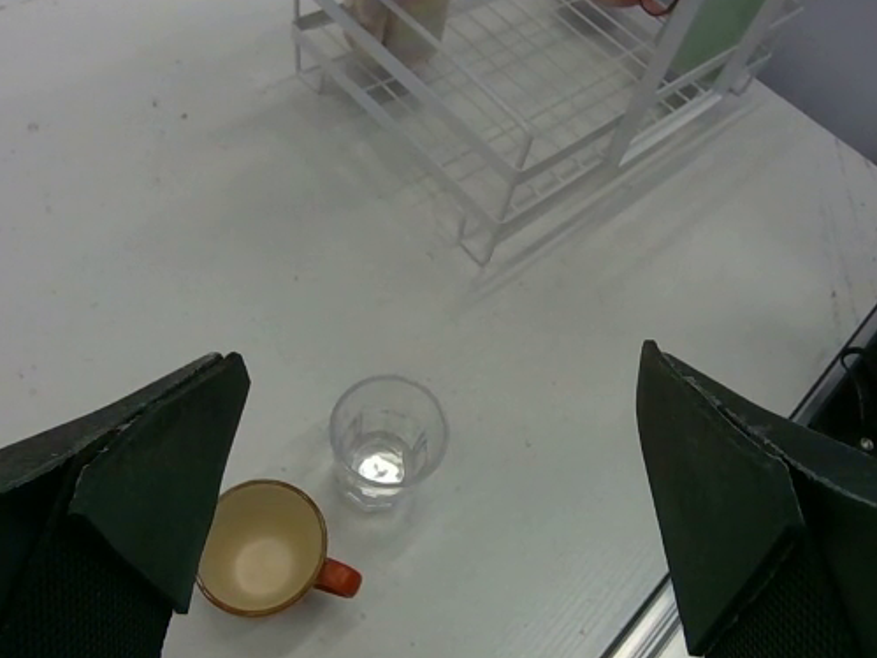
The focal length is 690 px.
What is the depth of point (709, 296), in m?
0.556
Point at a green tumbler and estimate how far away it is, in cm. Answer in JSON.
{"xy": [723, 11], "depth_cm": 58.3}
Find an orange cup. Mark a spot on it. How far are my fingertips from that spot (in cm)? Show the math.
Where the fingertips would meet: at (431, 402), depth ≈ 14.8 cm
Orange cup: at (260, 548), depth ≈ 33.9 cm
Ahead = object depth − fingertip depth = 33.9 − 14.8 = 19.1 cm
Right of the fingertips ≈ -9.6 cm
Down from the fingertips ≈ 10.5 cm
Total distance = √(ahead² + right² + down²) = √(19.1² + (-9.6)² + 10.5²) = 23.8 cm
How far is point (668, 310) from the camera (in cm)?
53.9
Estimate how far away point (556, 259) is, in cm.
54.5
